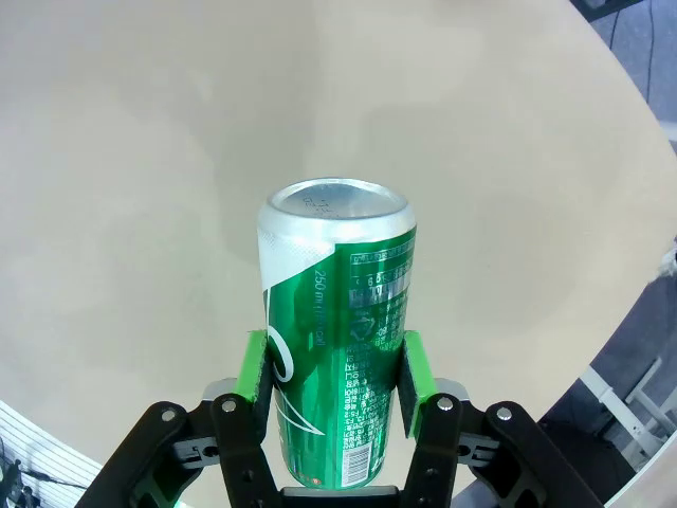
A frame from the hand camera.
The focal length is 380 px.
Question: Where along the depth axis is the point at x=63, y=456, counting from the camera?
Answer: roughly 0.307 m

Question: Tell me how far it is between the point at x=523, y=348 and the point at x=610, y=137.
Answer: roughly 0.198 m

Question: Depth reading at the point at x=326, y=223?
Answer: roughly 0.103 m

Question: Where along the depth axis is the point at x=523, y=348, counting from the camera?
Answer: roughly 0.306 m

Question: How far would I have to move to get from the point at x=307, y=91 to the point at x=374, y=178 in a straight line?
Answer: roughly 0.070 m

